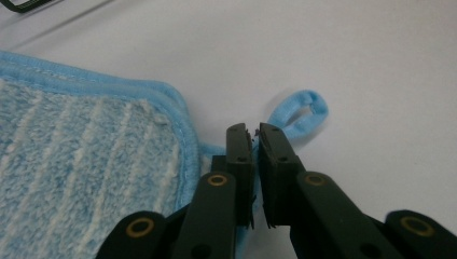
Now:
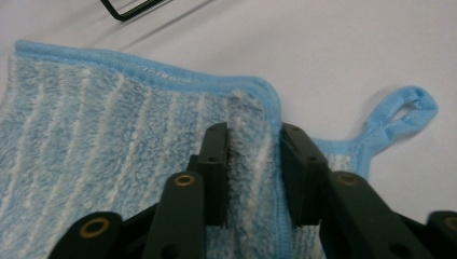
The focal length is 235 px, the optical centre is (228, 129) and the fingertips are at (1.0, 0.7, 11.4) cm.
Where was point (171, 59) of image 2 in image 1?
[73, 59]
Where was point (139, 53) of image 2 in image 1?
[34, 52]
